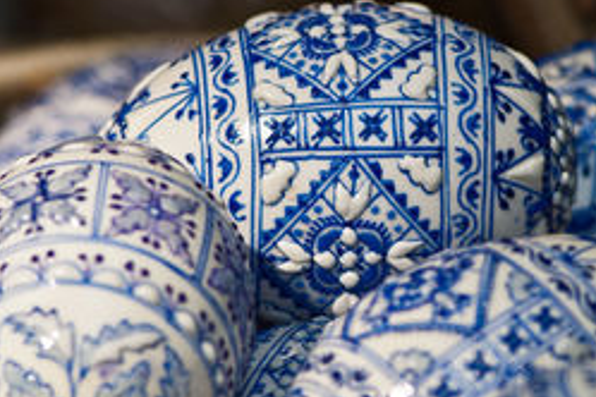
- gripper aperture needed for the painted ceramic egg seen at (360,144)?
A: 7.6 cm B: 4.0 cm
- B
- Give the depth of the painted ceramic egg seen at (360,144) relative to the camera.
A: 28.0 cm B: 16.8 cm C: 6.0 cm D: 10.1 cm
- A
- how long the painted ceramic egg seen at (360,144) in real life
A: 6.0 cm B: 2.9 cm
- A
